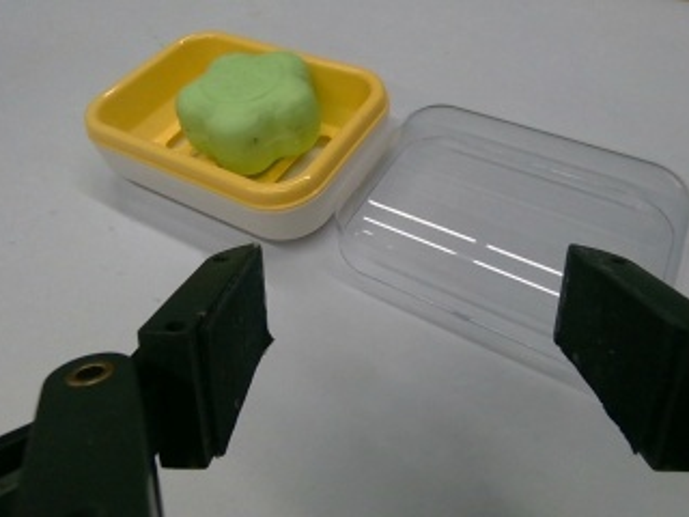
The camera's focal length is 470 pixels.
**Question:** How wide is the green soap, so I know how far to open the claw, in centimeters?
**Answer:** The width across the green soap works out to 6.3 cm.

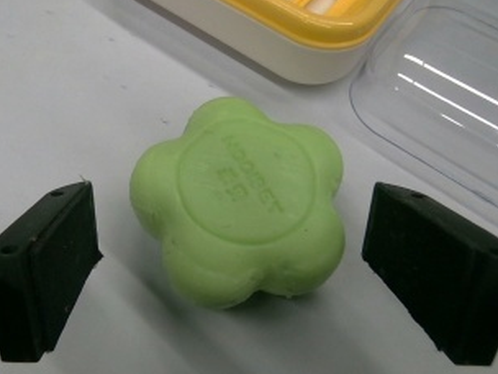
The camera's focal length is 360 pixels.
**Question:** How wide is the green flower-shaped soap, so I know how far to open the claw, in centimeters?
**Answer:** The width across the green flower-shaped soap works out to 6.0 cm.

